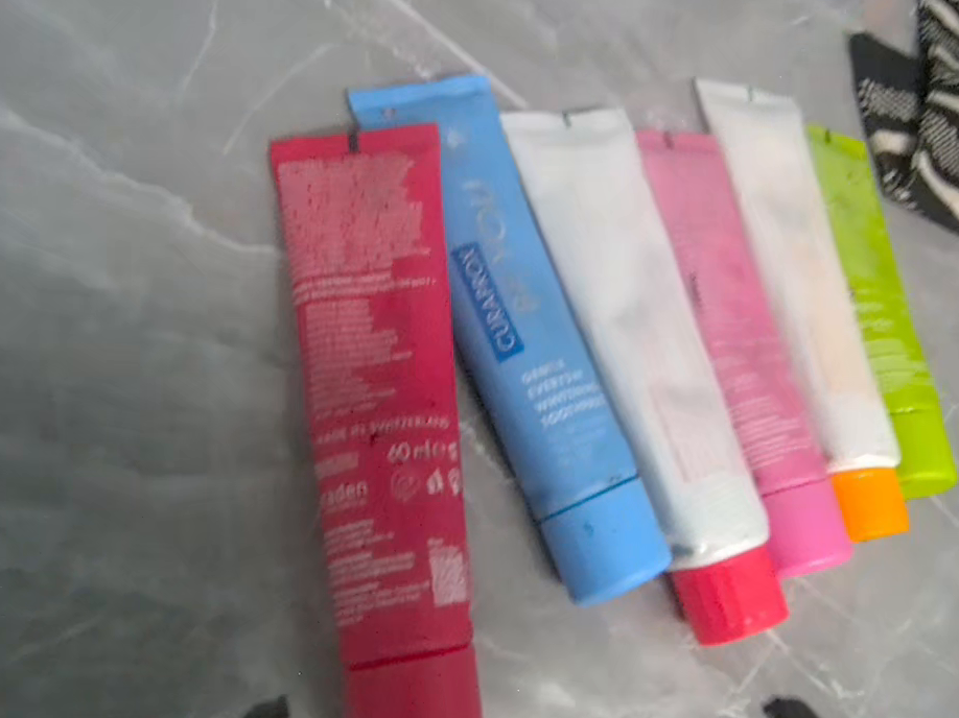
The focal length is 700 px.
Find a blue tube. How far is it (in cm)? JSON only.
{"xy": [536, 359], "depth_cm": 18.2}
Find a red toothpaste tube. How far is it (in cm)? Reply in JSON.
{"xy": [379, 402], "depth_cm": 16.0}
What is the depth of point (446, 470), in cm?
16.0
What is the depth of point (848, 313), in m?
0.241
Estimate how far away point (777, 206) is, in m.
0.253
